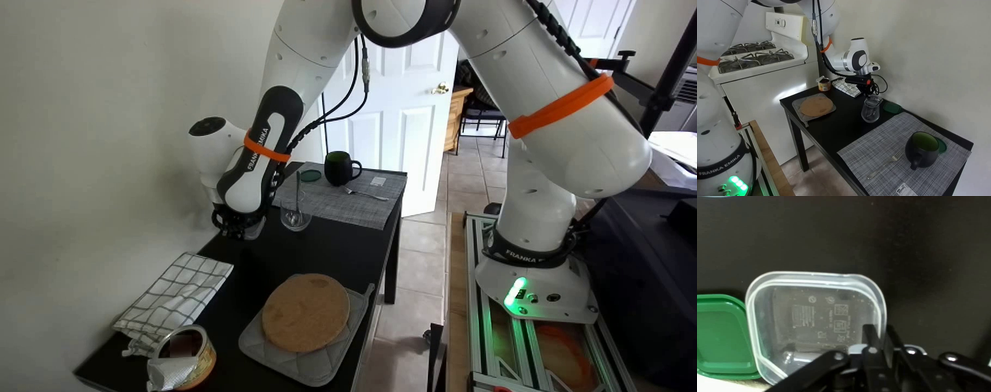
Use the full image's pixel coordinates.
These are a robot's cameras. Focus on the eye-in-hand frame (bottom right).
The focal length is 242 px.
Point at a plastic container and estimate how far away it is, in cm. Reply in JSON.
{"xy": [816, 324], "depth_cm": 19.1}
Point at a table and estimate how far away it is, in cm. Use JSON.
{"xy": [933, 261], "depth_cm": 16.0}
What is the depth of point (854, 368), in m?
0.12
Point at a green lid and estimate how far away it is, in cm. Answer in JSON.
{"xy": [716, 338], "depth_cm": 22.2}
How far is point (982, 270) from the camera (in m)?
0.16
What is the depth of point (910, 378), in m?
0.11
